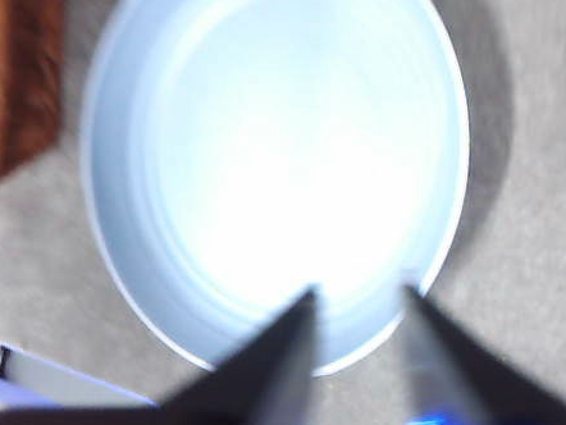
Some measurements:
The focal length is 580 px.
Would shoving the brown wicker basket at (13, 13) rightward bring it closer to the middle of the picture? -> Yes.
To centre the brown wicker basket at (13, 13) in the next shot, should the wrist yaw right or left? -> Left.
